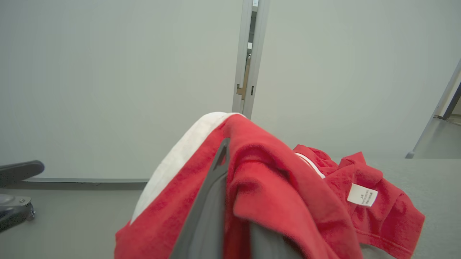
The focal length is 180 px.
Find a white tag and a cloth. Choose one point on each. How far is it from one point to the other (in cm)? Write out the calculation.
White tag: pixel (362, 195), depth ≈ 25.6 cm
Cloth: pixel (388, 222), depth ≈ 25.2 cm
Offset in the image plane ≈ 5.7 cm
Depth offset = 25.6 − 25.2 = 0.4 cm
Total distance = √(offset in the image plane² + depth offset²) = √(5.7² + 0.4²) = 5.7 cm
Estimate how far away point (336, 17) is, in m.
0.609
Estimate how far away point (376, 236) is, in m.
0.253
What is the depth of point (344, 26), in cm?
62.5
